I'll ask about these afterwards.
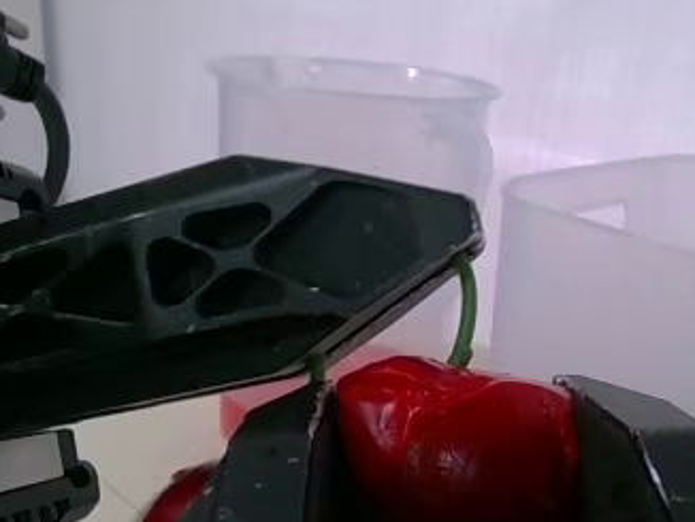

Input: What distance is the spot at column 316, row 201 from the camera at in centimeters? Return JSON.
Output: {"answer_cm": 9.7}
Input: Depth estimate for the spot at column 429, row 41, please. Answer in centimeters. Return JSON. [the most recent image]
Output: {"answer_cm": 91.1}
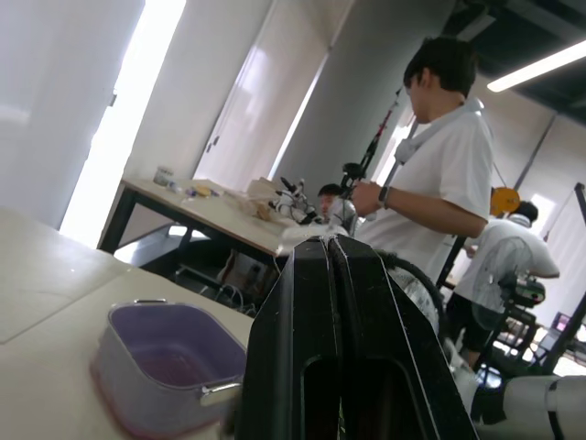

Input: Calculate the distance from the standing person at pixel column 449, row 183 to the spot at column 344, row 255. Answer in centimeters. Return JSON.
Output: {"answer_cm": 93.4}
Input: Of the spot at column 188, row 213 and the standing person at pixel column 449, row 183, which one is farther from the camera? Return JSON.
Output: {"answer": "spot at column 188, row 213"}
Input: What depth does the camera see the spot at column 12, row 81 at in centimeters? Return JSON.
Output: {"answer_cm": 89.1}
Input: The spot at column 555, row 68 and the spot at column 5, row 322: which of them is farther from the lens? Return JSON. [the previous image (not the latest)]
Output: {"answer": "spot at column 555, row 68"}
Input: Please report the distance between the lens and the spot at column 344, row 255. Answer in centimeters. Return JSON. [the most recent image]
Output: {"answer_cm": 7.8}
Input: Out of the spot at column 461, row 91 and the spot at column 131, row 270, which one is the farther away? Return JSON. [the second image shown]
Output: {"answer": "spot at column 461, row 91"}
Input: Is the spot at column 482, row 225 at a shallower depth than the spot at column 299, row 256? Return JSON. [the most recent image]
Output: {"answer": false}
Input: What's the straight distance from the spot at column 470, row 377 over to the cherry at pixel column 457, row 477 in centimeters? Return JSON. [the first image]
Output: {"answer_cm": 1.3}
